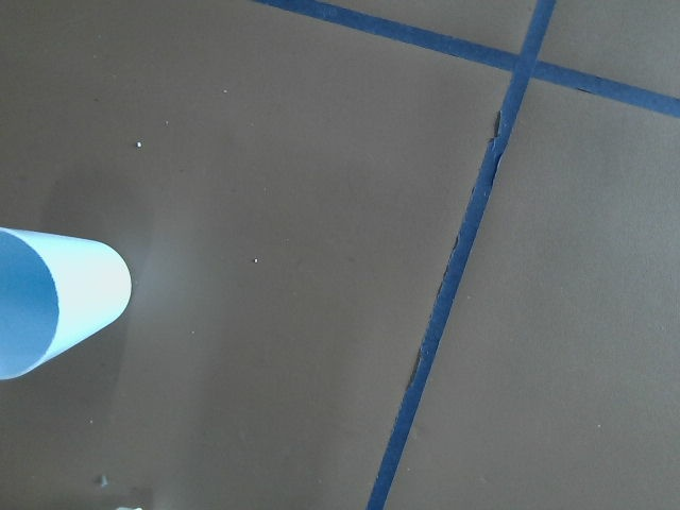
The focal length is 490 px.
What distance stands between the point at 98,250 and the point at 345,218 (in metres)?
0.151

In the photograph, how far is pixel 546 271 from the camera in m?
0.290

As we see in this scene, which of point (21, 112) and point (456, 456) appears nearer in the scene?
point (456, 456)

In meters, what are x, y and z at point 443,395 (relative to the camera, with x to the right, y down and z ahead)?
(0.063, 0.088, 0.302)

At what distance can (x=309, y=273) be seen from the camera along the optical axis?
307mm

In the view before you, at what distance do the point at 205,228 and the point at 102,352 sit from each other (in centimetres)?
11.0

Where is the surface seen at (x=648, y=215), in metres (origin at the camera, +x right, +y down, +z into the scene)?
(0.177, -0.022, 0.282)

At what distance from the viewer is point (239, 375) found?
31.6 centimetres

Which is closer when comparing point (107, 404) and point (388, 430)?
point (388, 430)

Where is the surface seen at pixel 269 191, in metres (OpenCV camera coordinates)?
(-0.045, -0.039, 0.307)

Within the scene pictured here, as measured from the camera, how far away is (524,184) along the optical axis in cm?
28.9

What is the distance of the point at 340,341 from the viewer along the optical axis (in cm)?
30.7

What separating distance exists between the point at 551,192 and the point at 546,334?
8.4 centimetres

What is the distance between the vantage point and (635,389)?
0.947 ft

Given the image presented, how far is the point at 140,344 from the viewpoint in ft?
1.060

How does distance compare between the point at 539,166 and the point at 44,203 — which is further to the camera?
the point at 44,203

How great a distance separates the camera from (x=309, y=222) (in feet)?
1.001

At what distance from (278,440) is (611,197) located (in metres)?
0.251

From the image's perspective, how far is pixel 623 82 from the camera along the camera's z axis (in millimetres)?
279

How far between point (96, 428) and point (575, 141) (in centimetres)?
35.5

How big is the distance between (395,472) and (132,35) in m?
0.322
